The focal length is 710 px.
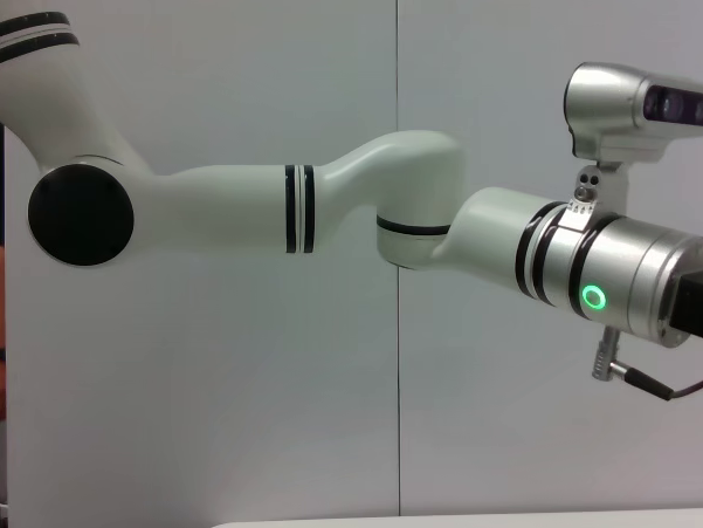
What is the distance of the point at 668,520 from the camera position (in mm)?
784

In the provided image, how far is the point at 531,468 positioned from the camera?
813 millimetres

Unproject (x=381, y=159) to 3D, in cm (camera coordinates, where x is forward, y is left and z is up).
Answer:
(46.8, -2.0, 6.9)

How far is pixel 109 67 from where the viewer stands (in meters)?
0.725

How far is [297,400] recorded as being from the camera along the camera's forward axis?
2.618 feet

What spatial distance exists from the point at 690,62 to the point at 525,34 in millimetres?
187

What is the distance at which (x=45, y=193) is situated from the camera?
418 mm

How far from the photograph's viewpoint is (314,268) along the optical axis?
78.9 centimetres

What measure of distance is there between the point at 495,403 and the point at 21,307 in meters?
0.530

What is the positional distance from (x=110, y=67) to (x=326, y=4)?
0.229 meters

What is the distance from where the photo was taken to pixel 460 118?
76.0cm

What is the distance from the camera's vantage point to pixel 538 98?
0.766 m

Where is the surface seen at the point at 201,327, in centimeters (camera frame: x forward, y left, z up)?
(78.7, 16.5, -7.0)

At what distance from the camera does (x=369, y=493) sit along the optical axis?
0.808 metres

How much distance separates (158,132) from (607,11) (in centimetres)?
49.6

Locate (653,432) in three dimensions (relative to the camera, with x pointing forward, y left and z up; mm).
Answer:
(816, -347, -194)

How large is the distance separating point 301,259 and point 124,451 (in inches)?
11.24

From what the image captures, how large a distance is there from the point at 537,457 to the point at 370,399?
20.4 cm
